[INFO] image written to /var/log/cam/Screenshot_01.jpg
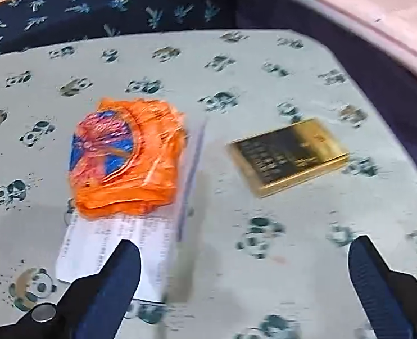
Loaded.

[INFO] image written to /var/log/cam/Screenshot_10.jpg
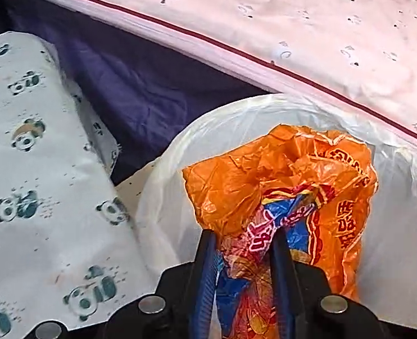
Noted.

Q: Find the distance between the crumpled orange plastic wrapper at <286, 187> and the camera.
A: approximately 12.5cm
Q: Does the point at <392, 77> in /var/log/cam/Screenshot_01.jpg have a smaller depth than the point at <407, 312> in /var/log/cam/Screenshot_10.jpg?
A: no
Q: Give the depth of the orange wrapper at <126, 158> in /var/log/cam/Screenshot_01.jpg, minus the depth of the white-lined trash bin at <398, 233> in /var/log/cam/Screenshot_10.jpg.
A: -4.8cm
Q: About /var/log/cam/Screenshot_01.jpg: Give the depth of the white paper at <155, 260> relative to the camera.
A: approximately 22.7cm
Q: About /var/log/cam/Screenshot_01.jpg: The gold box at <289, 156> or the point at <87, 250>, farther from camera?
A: the gold box at <289, 156>
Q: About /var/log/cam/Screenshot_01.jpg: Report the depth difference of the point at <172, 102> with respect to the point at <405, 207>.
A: approximately 8.0cm
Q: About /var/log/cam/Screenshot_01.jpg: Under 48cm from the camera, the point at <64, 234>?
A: yes
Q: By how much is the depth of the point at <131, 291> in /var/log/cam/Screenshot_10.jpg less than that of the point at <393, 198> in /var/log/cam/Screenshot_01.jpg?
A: 6.4cm
